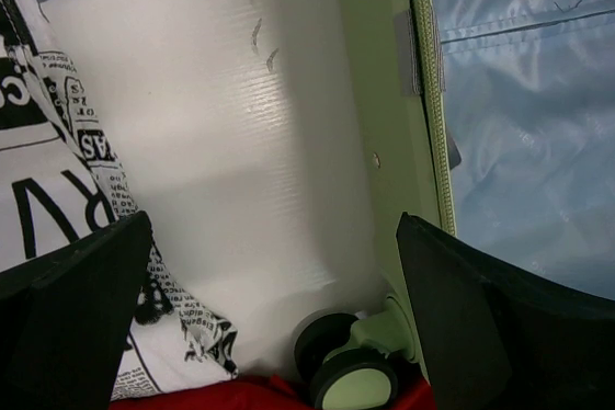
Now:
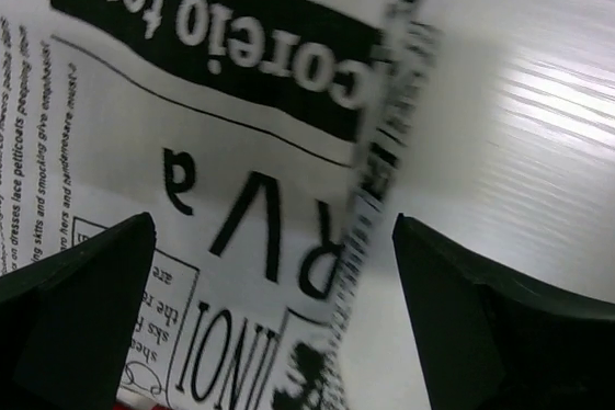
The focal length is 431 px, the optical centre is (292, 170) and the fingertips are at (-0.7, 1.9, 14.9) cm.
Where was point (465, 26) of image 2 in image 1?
[83, 48]
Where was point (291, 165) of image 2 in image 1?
[29, 160]
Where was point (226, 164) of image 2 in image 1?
out of view
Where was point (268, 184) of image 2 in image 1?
[28, 185]
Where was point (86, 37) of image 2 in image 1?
out of view
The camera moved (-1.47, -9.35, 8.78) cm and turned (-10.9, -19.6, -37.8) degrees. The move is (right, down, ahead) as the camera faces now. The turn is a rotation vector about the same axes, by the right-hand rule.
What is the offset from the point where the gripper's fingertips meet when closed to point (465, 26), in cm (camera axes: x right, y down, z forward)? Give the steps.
Match in image 1: (83, 48)
Lens distortion: small
Corrected for the turn = (83, 48) rotated by (10.9, 19.6, 37.8) degrees = (368, -92)
Disparity in y = -92 - 26 = -118 px
Pixels from centre = -92 - 170 = -262 px
Depth = (focal length · move down - pixels from centre · move ahead) / disparity = (431 · (-9.35) - (-262) · 8.78) / (-118) = (-4029.85 - (-2300.36)) / (-118) = -1729.49 / (-118) = 14.7 cm
Right of the camera = (x - centre x) · depth / focal length = (465 - 292) · 14.7 / 431 = 5.9 cm
Down from the camera = (y - centre y) · depth / focal length = (26 - 170) · 14.7 / 431 = -4.9 cm
From the fingertips = (right, down, depth) - fingertips = (5.9, -4.9, 14.7) - (-0.7, 1.9, 14.9) = (6.6, -6.8, -0.2) cm
Would closing now pinch that exact spot? no
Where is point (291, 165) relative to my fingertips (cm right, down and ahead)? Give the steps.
Match in image 1: (29, 160)
Lens distortion: small
Corrected for the turn = (29, 160) rotated by (10.9, 19.6, 37.8) degrees = (265, -17)
Disparity in y = -17 - 165 = -182 px
Pixels from centre = -17 - 170 = -187 px
Depth = (focal length · move down - pixels from centre · move ahead) / disparity = (431 · (-9.35) - (-187) · 8.78) / (-182) = (-4029.85 - (-1641.86)) / (-182) = -2387.99 / (-182) = 13.1 cm
Right of the camera = (x - centre x) · depth / focal length = (291 - 292) · 13.1 / 431 = 0.0 cm
Down from the camera = (y - centre y) · depth / focal length = (165 - 170) · 13.1 / 431 = -0.2 cm
From the fingertips = (right, down, depth) - fingertips = (0.0, -0.2, 13.1) - (-0.7, 1.9, 14.9) = (0.7, -2.1, -1.8) cm
Would closing now pinch that exact spot? no
